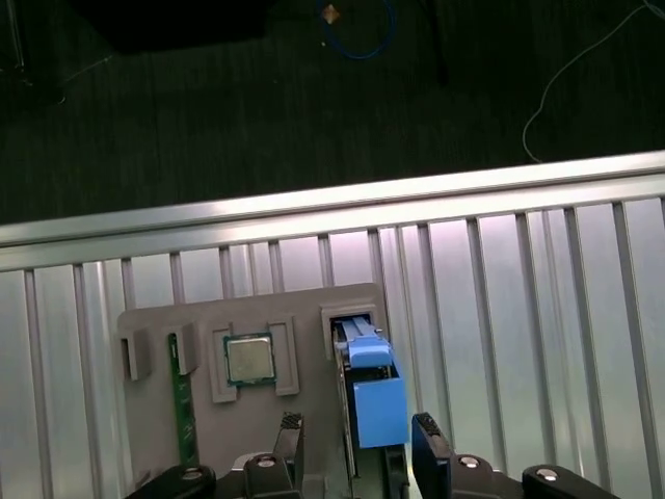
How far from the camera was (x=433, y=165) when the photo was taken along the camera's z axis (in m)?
1.13

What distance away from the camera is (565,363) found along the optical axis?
324mm

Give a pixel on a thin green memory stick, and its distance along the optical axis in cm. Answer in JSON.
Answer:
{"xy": [184, 411], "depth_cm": 29.9}

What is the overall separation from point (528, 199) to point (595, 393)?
163 millimetres

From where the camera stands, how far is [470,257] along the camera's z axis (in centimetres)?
32.7

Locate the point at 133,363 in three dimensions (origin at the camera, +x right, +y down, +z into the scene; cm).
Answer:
(-14.3, 7.8, 29.2)

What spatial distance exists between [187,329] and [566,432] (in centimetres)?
30.6

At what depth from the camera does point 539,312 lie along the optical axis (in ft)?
1.07

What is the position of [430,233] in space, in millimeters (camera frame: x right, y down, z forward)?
(78, -16, 327)

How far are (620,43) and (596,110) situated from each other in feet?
0.70

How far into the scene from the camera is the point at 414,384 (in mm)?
323

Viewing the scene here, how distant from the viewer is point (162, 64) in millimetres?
1146

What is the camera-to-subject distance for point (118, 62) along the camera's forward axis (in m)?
1.15

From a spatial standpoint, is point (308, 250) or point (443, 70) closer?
point (308, 250)

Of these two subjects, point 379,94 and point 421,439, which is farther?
point 379,94

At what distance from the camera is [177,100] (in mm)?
1145

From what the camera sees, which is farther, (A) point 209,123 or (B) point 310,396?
(A) point 209,123

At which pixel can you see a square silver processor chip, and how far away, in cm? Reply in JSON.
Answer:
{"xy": [250, 360], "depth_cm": 30.3}
